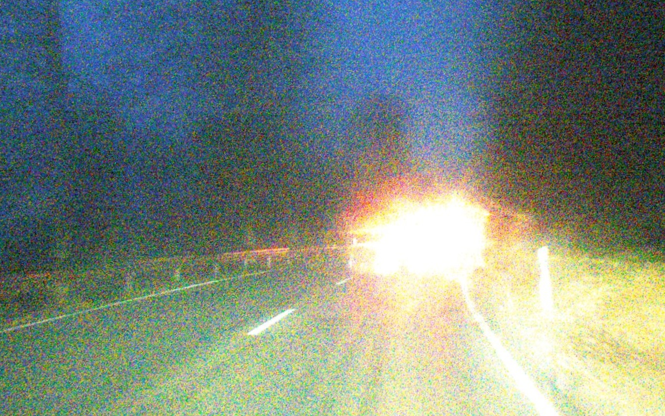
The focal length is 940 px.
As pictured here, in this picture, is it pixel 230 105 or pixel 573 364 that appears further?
pixel 230 105

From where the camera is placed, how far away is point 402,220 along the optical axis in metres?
31.3

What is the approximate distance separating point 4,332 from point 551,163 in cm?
3611

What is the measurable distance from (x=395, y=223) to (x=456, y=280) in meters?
2.73

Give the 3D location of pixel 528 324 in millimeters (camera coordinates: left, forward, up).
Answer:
(-2832, 13324, -1607)

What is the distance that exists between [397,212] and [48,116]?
1142 centimetres

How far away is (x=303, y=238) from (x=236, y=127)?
49.7 feet

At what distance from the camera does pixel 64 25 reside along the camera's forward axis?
25.4 m

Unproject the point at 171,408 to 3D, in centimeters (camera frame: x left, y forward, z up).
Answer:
(140, 827, -167)

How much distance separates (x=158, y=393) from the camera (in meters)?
8.83

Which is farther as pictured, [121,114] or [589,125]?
[589,125]

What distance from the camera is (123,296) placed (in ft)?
70.9

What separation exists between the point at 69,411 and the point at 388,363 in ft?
13.3

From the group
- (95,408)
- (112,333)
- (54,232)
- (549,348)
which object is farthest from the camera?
(54,232)

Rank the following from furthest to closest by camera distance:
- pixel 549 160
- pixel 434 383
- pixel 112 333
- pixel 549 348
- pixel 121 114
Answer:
pixel 549 160 > pixel 121 114 > pixel 112 333 > pixel 549 348 > pixel 434 383

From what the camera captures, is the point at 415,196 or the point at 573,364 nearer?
the point at 573,364

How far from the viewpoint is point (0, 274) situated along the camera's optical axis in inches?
583

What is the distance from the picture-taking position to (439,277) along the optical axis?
31013 mm

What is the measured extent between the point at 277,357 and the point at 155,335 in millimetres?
2626

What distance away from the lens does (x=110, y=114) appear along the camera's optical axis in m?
29.1

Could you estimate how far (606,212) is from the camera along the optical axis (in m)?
31.7

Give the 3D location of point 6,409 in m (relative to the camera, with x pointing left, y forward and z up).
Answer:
(2.72, 8.05, -1.61)

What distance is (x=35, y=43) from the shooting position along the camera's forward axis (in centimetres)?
2550
